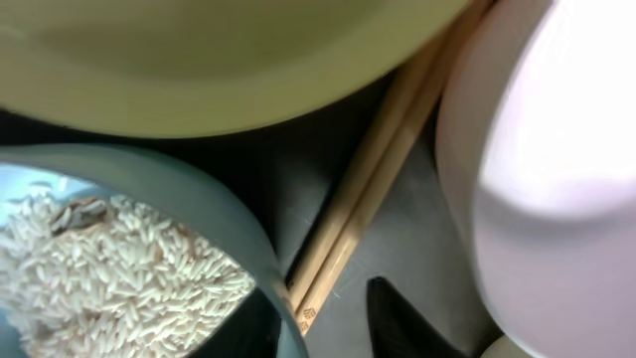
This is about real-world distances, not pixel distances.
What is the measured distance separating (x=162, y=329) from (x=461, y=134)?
111 mm

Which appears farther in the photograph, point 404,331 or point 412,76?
point 412,76

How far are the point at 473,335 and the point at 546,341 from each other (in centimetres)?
6.6

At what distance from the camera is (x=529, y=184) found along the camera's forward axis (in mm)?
114

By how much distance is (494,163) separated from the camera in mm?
110

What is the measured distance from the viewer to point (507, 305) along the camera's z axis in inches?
3.06

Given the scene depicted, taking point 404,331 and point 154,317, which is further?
point 154,317

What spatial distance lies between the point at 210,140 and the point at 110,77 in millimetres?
30

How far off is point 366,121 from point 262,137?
0.03 metres

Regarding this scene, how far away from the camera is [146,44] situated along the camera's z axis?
83 millimetres

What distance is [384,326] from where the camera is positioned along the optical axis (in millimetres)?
66

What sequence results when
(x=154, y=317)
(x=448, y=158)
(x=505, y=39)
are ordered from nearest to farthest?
(x=505, y=39)
(x=448, y=158)
(x=154, y=317)

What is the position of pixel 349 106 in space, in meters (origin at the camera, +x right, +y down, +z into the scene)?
(0.009, -0.022, 0.099)

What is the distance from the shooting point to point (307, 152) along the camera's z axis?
0.339 feet

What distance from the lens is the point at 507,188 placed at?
114mm

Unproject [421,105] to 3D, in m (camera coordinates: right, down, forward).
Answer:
(0.030, -0.022, 0.095)

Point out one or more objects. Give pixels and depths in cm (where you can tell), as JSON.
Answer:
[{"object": "white-pink bowl", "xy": [557, 198], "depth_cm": 11.7}, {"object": "blue bowl", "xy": [214, 205]}, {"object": "yellow plate", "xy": [198, 60], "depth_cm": 8.4}]

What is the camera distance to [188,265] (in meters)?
0.10
